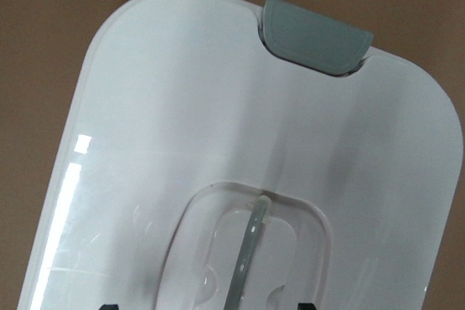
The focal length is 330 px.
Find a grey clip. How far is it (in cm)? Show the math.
Pixel: (302, 36)
Edges: (262, 22), (361, 58)
Span in the image = sqrt((361 - 262)^2 + (58 - 22)^2) = 105 px
Physical span ≈ 6.2 cm
Depth = focal length * physical span / span in the image = 330 * 6.2 / 105 = 19.5 cm
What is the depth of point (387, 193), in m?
0.200
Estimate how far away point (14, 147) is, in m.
0.294
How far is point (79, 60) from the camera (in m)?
0.298
